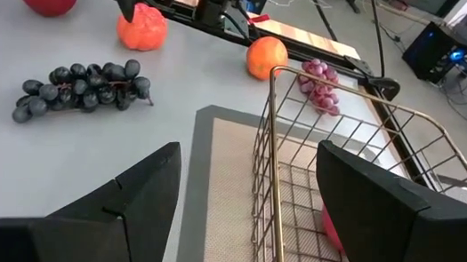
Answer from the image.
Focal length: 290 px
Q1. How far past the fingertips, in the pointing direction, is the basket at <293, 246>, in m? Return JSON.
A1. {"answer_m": 0.14}

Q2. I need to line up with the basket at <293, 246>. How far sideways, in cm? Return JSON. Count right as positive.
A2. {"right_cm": 6}

